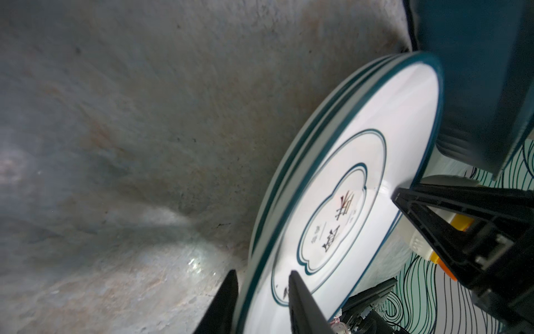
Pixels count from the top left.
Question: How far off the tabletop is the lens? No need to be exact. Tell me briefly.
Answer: The camera is at 0.08 m.

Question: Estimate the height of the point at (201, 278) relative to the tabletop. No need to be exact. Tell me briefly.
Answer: Its height is 0.00 m.

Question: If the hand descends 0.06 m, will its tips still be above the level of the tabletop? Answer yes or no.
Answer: no

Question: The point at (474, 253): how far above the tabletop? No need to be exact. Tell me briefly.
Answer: Its height is 0.09 m.

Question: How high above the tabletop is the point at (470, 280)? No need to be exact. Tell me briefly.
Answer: It's 0.09 m up.

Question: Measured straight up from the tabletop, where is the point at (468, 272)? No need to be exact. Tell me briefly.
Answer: Its height is 0.09 m.

